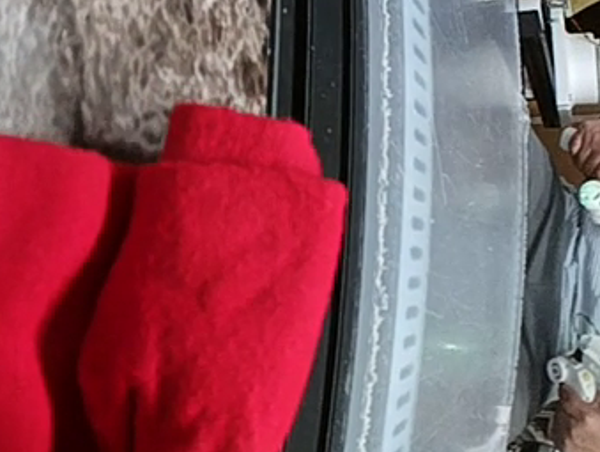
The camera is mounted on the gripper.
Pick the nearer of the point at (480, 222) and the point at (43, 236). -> point at (43, 236)
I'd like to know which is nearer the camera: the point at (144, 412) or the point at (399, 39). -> point at (144, 412)
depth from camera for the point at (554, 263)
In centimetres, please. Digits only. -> 87.7
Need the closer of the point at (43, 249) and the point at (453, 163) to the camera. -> point at (43, 249)
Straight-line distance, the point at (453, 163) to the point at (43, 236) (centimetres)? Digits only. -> 23.9
